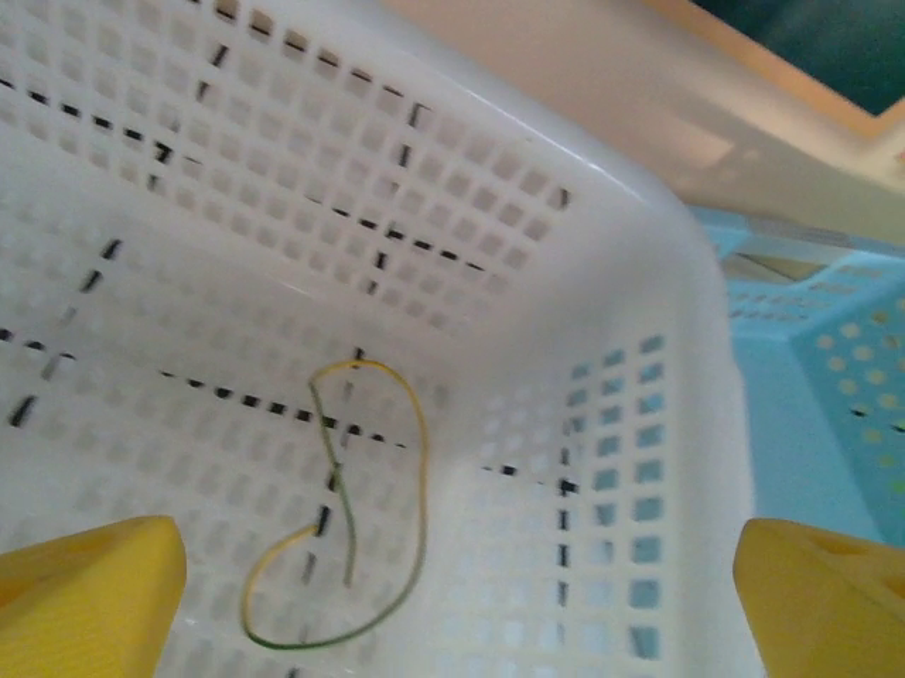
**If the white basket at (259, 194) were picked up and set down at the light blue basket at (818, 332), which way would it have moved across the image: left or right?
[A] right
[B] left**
A

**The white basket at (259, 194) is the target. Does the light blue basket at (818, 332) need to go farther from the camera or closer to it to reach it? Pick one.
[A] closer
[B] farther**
A

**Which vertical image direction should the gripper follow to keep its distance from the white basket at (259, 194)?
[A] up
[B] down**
B

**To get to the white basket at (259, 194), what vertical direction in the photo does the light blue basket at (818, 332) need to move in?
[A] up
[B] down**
A

